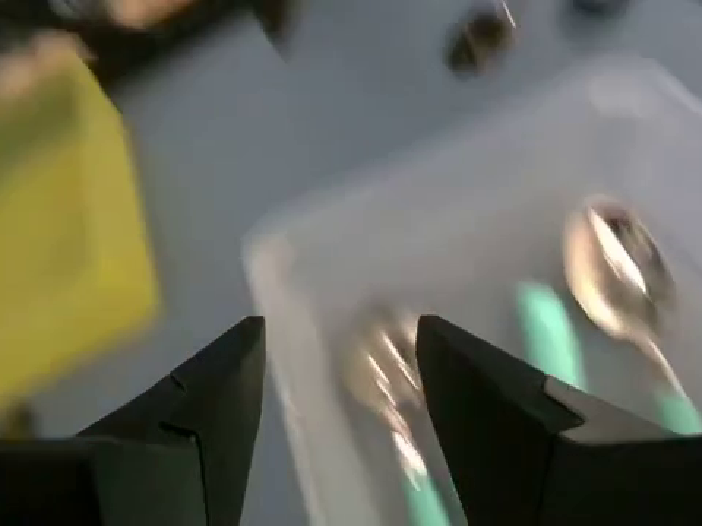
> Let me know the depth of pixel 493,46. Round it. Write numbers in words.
Thirty-three centimetres.
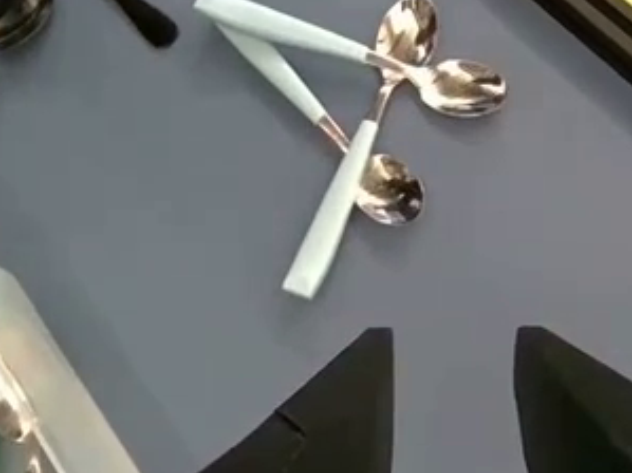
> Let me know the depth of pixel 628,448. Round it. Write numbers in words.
Six centimetres.
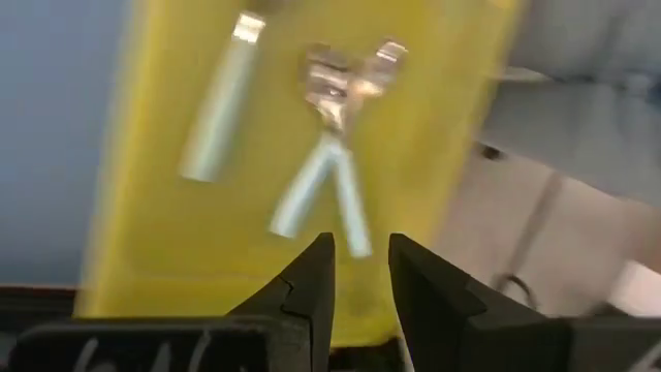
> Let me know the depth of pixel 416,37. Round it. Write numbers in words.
Twenty-five centimetres.
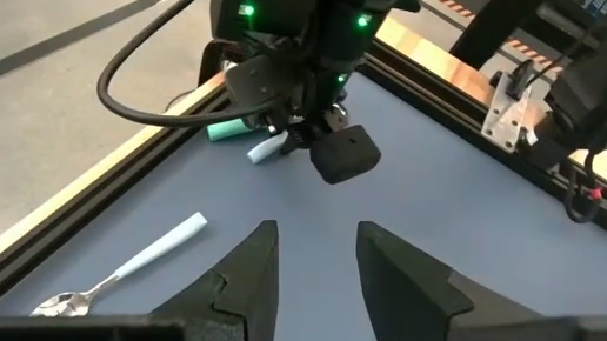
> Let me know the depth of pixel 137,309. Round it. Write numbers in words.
Thirty centimetres.
